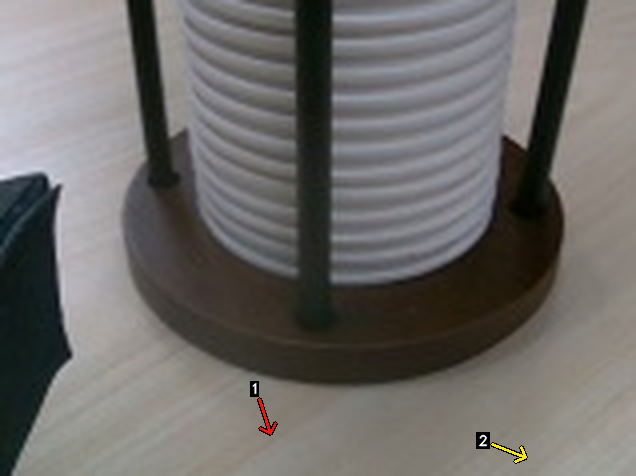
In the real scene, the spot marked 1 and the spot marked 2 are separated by 49 mm, point to point.
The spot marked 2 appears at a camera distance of 170 mm.
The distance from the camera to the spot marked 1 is 172 mm.
